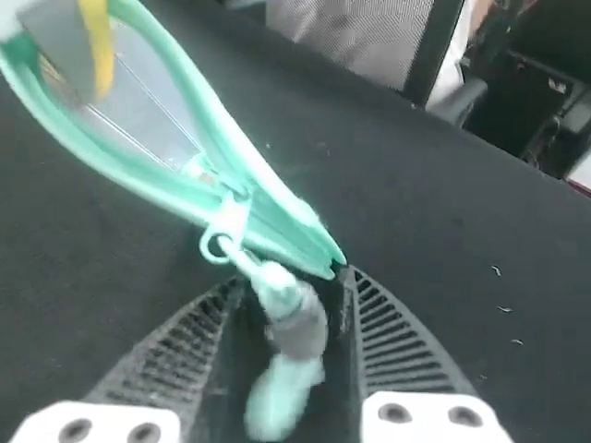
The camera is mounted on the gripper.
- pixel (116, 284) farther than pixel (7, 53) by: 14.3 centimeters.
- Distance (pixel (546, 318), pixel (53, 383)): 30.6 centimeters.
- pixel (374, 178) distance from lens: 34.9 centimeters.
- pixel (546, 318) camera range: 28.7 centimeters.
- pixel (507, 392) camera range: 25.0 centimeters.
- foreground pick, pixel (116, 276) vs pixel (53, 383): Pixel (53, 383).
